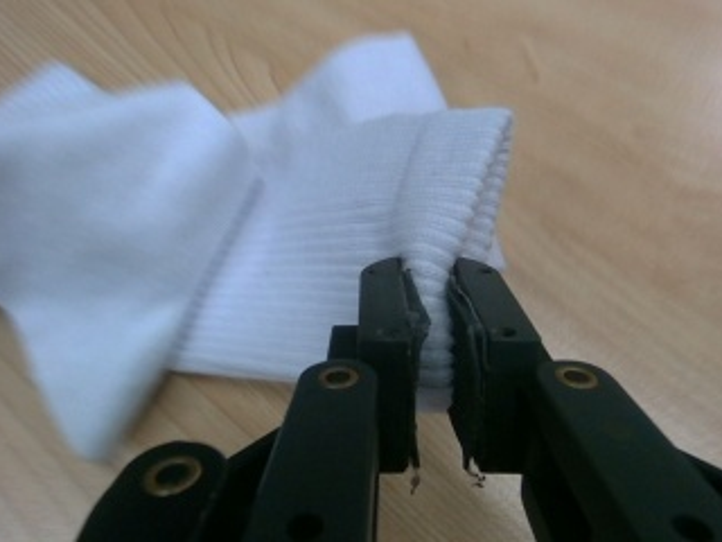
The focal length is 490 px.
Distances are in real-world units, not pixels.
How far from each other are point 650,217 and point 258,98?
14.1cm

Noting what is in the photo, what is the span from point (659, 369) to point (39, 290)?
185 millimetres

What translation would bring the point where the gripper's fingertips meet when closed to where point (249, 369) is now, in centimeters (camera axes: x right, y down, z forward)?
(-4.3, 1.8, 2.0)

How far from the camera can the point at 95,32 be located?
0.689ft

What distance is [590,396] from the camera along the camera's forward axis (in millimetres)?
65

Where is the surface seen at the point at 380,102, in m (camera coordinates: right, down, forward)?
(0.007, -0.058, 0.168)

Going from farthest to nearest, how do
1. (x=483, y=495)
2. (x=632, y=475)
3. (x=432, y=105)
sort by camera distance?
(x=432, y=105), (x=483, y=495), (x=632, y=475)

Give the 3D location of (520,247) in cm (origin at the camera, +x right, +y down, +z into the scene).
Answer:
(4.9, -0.7, 14.8)

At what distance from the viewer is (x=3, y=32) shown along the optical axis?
0.217 m

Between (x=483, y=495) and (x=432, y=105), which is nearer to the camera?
(x=483, y=495)

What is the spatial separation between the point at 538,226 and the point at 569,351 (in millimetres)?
40

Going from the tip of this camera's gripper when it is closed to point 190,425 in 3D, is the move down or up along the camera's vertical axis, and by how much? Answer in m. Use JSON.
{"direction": "down", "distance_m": 0.035}

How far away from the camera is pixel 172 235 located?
15.5cm

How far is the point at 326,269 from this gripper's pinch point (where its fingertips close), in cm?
3.2

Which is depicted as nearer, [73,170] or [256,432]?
[256,432]

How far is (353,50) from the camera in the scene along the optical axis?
17.7 cm

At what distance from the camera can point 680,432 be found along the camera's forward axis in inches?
4.84

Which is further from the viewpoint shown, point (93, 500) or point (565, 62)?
point (565, 62)

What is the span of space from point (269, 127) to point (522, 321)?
12.8 centimetres

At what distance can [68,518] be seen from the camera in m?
0.135

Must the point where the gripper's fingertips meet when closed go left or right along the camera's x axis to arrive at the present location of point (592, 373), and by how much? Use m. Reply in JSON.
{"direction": "right", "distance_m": 0.020}

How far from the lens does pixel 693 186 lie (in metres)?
0.149

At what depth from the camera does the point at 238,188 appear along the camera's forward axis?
165 millimetres

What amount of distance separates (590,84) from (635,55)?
0.86 inches

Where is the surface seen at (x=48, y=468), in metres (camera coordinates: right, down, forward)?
(-0.088, 0.056, 0.141)

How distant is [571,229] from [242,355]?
10.4 centimetres

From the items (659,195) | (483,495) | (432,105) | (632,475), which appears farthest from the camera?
(432,105)
